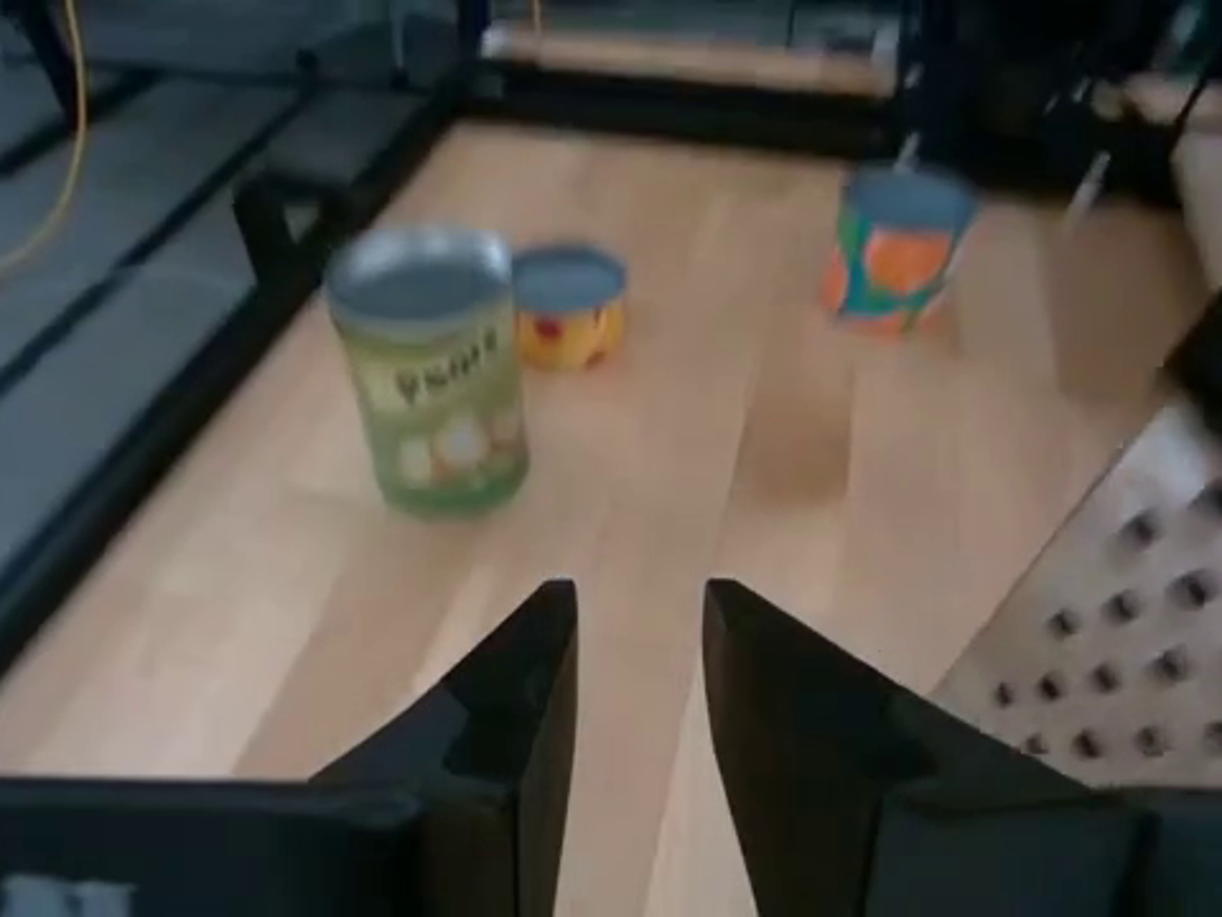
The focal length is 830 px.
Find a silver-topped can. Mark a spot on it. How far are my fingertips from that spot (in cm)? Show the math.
Where the fingertips would meet: at (636, 610), depth ~ 11.0 cm
Silver-topped can: at (418, 281), depth ~ 29.4 cm
Forward = object depth - fingertip depth = 29.4 - 11.0 = 18.4 cm
Right of the fingertips ~ -6.0 cm
Down from the fingertips ~ -8.5 cm
Distance = sqrt(forward**2 + right**2 + down**2) = sqrt(18.4**2 + (-6.0)**2 + (-8.5)**2) = 21.1 cm
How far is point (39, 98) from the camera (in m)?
2.582
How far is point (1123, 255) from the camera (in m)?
0.458
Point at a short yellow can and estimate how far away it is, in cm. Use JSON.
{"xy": [566, 276], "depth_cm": 40.3}
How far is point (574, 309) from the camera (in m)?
0.385
